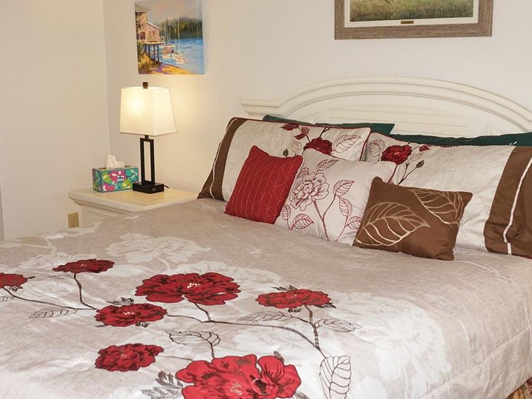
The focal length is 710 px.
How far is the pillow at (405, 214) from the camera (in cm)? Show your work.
Opposite edges: (364, 212), (459, 227)
True span ≈ 33.4 cm
Apparent span = √((459 − 364)² + (227 − 212)²) = 96 px
Distance from the camera = focal length × true span / apparent span = 710 × 33.4 / 96 = 247.0 cm
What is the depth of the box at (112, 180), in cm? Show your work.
Opposite edges: (92, 181), (138, 177)
True span ≈ 26.1 cm
Apparent span = √((138 − 92)² + (181 − 177)²) = 46 px
Distance from the camera = focal length × true span / apparent span = 710 × 26.1 / 46 = 402.8 cm
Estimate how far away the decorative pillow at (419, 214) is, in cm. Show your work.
Opposite edges: (364, 211), (459, 227)
True span ≈ 33.4 cm
Apparent span = √((459 − 364)² + (227 − 211)²) = 96 px
Distance from the camera = focal length × true span / apparent span = 710 × 33.4 / 96 = 247.0 cm
